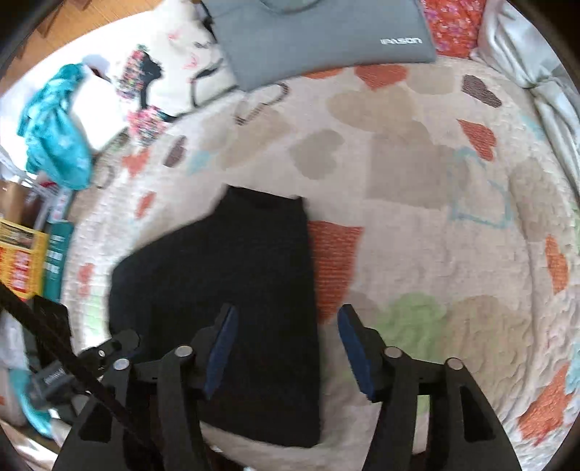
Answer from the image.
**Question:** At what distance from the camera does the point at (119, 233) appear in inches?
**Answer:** 15.1 in

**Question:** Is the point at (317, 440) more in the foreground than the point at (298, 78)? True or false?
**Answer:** true

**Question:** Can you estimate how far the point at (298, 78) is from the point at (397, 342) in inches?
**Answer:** 16.2 in

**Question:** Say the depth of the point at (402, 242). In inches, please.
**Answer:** 6.7 in

